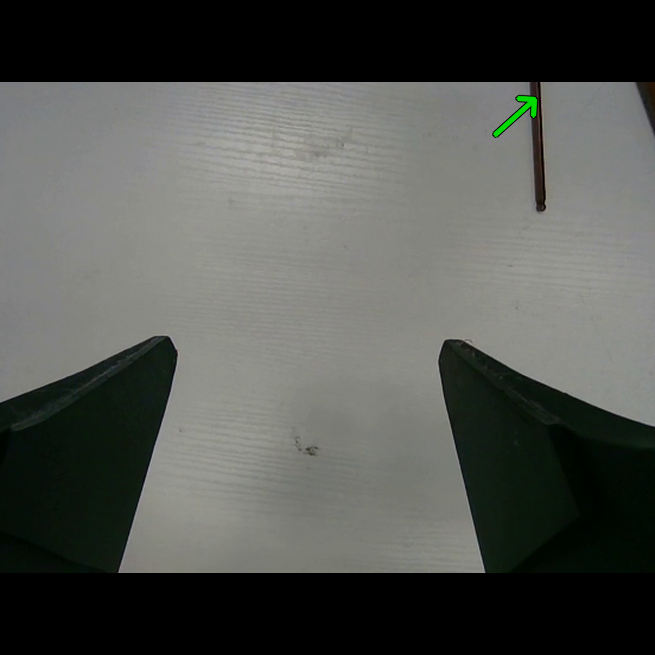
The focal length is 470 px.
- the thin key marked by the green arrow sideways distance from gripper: 0.13 m right
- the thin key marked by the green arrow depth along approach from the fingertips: 0.19 m
